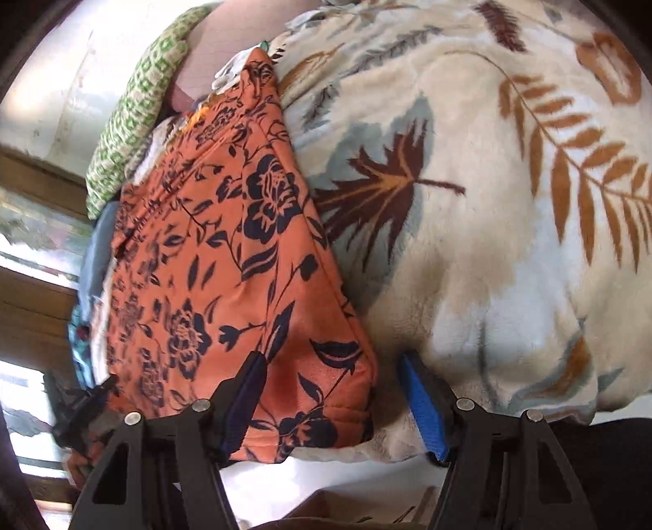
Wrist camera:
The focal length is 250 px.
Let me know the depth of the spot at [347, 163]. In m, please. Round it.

It's roughly 0.16 metres from the lens.

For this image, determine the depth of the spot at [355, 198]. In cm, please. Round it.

Close to 15 centimetres.

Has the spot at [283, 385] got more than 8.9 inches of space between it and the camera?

no

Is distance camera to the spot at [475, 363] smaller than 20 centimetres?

yes

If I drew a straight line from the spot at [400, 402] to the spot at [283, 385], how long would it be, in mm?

Around 63 millimetres.

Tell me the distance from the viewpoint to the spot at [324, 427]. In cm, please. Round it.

About 9 centimetres from the camera.

